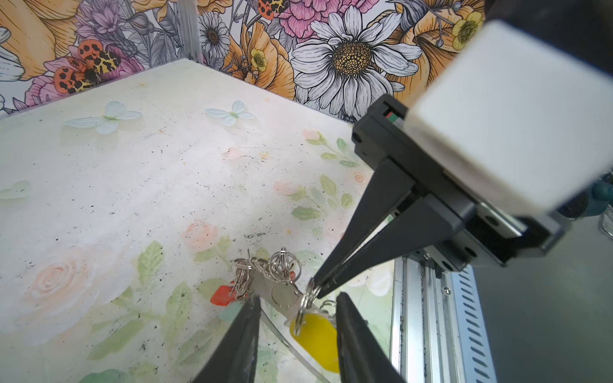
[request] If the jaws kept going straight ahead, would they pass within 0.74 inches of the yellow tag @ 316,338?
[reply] Nope.
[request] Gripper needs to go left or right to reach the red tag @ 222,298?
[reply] Left.
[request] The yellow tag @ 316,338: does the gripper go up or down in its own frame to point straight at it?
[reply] Down.
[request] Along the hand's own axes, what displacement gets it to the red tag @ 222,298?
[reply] 90 millimeters to the left, 145 millimeters down and 115 millimeters forward.
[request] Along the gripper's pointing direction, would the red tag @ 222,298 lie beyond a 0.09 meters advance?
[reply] Yep.
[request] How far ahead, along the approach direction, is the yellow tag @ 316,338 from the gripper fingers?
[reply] Around 8 millimeters.
